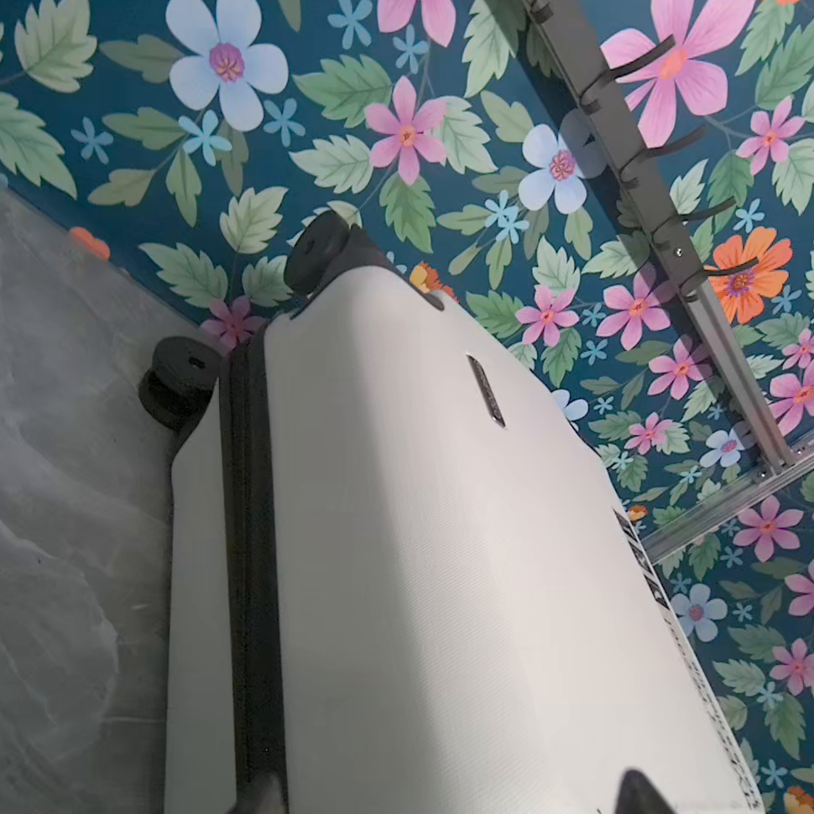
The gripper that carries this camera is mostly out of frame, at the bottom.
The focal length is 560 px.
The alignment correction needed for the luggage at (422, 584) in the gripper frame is 12 mm left and 38 mm down.
